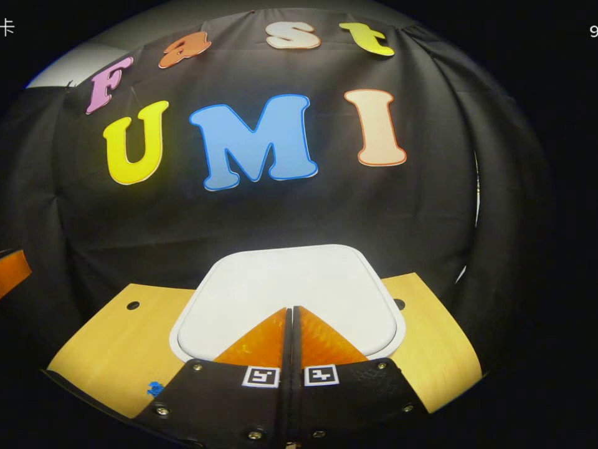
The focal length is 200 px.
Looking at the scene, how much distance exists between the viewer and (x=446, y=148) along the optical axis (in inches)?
19.30

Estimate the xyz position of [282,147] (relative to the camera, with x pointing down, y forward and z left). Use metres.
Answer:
(-0.236, 0.502, 0.043)

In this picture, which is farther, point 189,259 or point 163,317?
point 189,259

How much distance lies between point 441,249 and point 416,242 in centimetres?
11.5

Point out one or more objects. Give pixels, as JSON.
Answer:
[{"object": "white garbage bin", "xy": [284, 280]}]

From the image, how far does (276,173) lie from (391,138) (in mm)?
369

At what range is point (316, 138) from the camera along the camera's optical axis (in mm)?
501

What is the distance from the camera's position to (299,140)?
499mm

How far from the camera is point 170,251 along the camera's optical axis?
54.6 cm

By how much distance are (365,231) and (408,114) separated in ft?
1.518

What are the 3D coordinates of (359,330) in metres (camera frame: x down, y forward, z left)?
(0.100, 0.141, -0.052)

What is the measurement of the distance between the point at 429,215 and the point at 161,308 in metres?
0.924

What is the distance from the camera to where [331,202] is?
1.846 feet

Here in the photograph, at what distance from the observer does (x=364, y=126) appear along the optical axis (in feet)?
1.625

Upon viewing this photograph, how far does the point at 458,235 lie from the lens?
55.6cm

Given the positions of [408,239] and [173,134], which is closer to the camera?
[173,134]

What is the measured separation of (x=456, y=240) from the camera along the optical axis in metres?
0.564
